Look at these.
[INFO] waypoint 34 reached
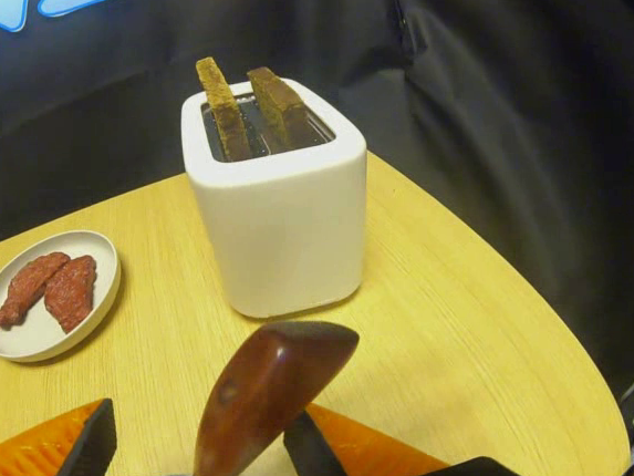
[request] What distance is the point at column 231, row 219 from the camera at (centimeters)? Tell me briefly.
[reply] That's 21.9 centimetres.
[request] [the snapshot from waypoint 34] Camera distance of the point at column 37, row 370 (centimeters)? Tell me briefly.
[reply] Roughly 24.6 centimetres.
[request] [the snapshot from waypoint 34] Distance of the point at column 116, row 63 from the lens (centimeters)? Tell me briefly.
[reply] The point at column 116, row 63 sits about 45.4 centimetres away.
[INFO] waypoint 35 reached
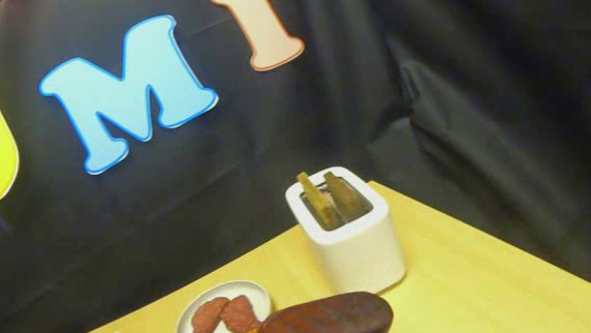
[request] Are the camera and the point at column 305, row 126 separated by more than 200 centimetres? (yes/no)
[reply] no
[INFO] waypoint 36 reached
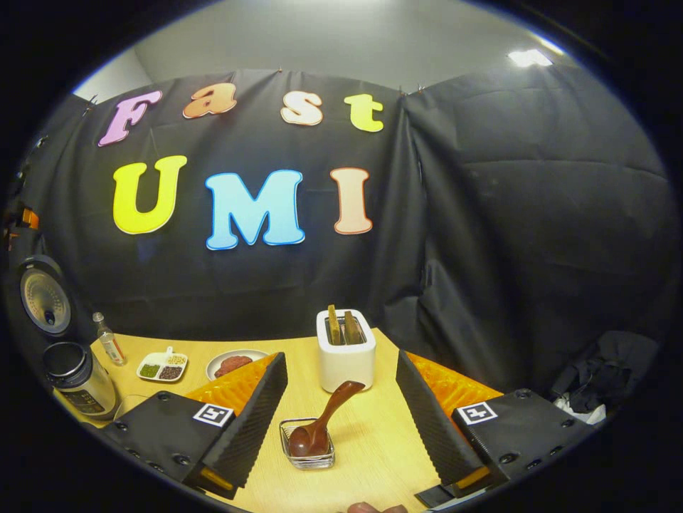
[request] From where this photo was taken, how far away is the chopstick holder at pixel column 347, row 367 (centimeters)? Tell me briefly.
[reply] Estimated at 43.3 centimetres.
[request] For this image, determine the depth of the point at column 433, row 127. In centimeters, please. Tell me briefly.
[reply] Estimated at 88.1 centimetres.
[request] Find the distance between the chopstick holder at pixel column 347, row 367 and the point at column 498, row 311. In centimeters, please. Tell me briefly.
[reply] ~63.5 centimetres
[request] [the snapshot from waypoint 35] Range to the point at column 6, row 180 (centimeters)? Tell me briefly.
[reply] The point at column 6, row 180 sits about 54.6 centimetres away.
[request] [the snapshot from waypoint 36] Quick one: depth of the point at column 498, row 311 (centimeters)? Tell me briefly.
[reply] Estimated at 69.5 centimetres.
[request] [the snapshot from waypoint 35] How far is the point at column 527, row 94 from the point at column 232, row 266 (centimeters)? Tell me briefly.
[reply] They're about 86.7 centimetres apart.
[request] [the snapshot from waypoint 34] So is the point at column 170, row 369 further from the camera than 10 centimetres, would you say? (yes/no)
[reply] yes
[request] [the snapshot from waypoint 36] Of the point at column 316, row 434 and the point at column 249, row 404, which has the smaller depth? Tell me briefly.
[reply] The point at column 249, row 404 is nearer the lens.
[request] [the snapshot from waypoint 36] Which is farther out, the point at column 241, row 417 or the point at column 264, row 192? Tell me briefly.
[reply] The point at column 264, row 192, it's more distant.
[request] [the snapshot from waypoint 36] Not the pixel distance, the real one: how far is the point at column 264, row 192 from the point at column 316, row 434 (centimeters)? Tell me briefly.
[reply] Around 81.6 centimetres.
